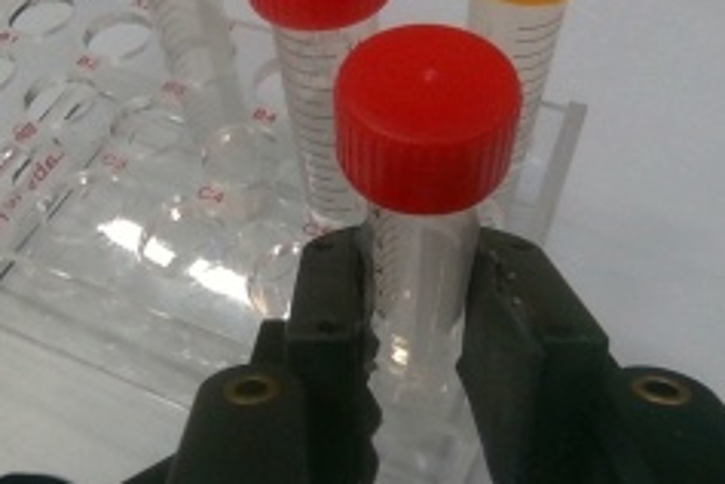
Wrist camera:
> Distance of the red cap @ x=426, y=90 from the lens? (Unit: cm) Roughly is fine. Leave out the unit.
6
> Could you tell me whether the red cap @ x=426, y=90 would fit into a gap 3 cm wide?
Yes.
